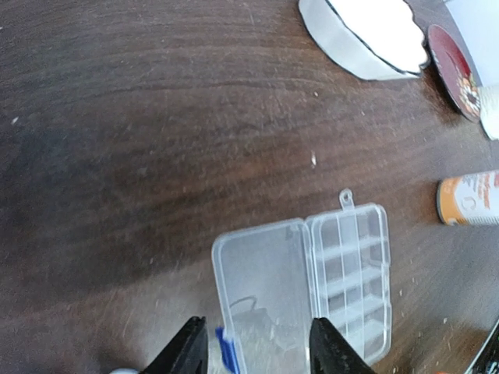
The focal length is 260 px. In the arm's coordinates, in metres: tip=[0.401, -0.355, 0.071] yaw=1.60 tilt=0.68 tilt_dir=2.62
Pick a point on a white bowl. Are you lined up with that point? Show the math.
White bowl: at (373, 38)
Going straight down, the gripper lands at: (220, 296)
Gap right in the image ≈ 0.098 m
Gap up in the image ≈ 0.181 m
Image right, in the arm's axes = (cos(yaw), sin(yaw)) = (cos(1.60), sin(1.60)) = (-0.029, 1.000)
Image up, in the arm's axes = (-sin(yaw), cos(yaw)) = (-1.000, -0.029)
Move = gap right * image right + gap up * image up = 0.098 * (-0.029, 1.000) + 0.181 * (-1.000, -0.029) = (-0.184, 0.093) m
Target = tip + move = (0.401, -0.355) + (-0.184, 0.093) = (0.217, -0.262) m
Distance to move = sqrt((-0.184)^2 + 0.093^2) = 0.206 m
Lined up (within 0.02 m)? 0.206 >= 0.02, so no
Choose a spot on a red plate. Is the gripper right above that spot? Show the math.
Red plate: at (454, 70)
Going straight down, the gripper lands at: (220, 296)
Gap right in the image ≈ 0.349 m
Gap up in the image ≈ 0.275 m
Image right, in the arm's axes = (cos(yaw), sin(yaw)) = (cos(1.60), sin(1.60)) = (-0.029, 1.000)
Image up, in the arm's axes = (-sin(yaw), cos(yaw)) = (-1.000, -0.029)
Move = gap right * image right + gap up * image up = 0.349 * (-0.029, 1.000) + 0.275 * (-1.000, -0.029) = (-0.285, 0.341) m
Target = tip + move = (0.401, -0.355) + (-0.285, 0.341) = (0.116, -0.014) m
Distance to move = sqrt((-0.285)^2 + 0.341^2) = 0.444 m
Lined up (within 0.02 m)? 0.444 >= 0.02, so no
